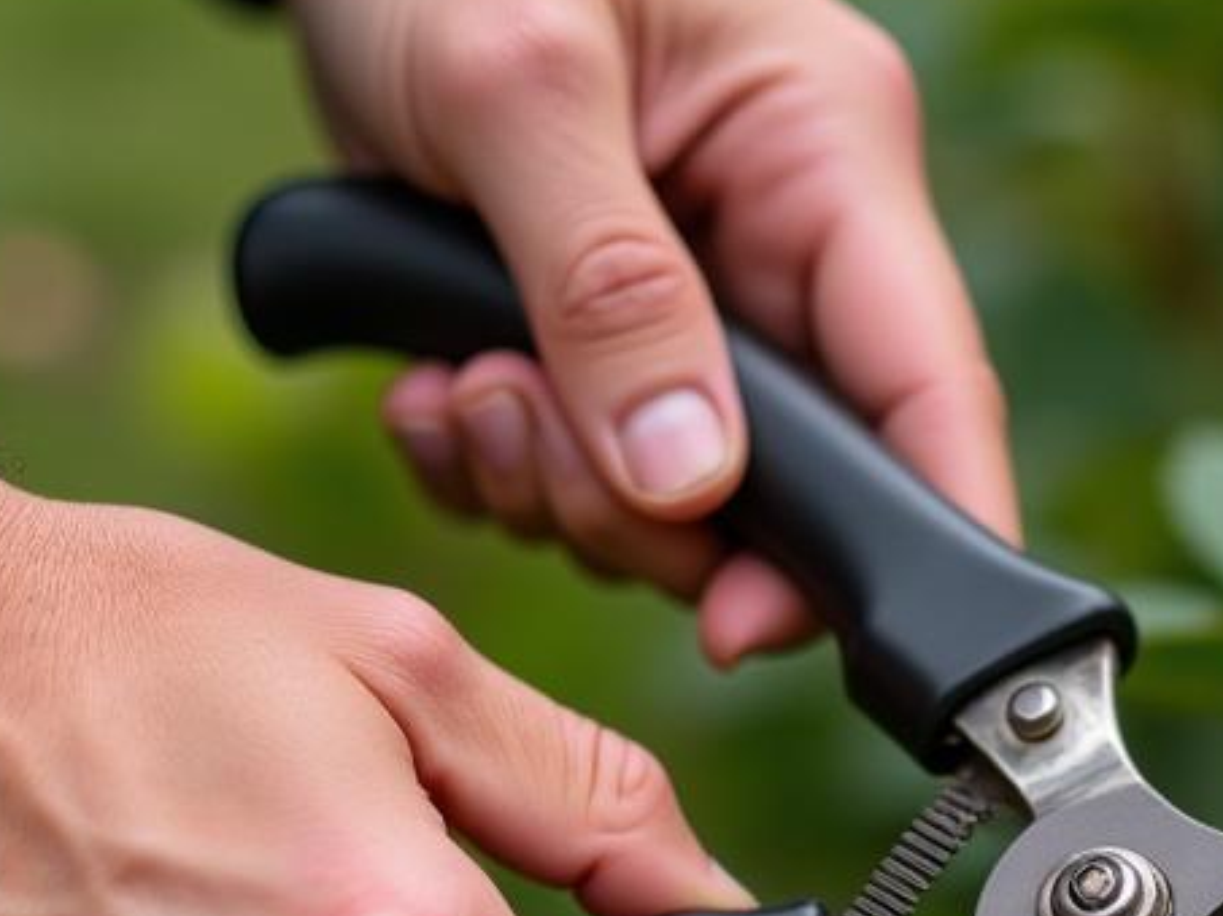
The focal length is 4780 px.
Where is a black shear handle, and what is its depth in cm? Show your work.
Location: (784, 503)
Opposite edges: (260, 206), (1124, 647)
Size in pixels = √((1124 - 260)² + (647 - 206)²) = 970 px
Actual size ≈ 11.8 cm
Depth = focal length · actual size / size in pixels = 4780 · 11.8 / 970 = 58.1 cm
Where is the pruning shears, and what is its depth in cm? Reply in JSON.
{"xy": [1011, 733], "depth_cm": 55.4}
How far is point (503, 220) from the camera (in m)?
0.60
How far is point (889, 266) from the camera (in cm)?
60.2
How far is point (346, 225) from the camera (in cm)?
62.1
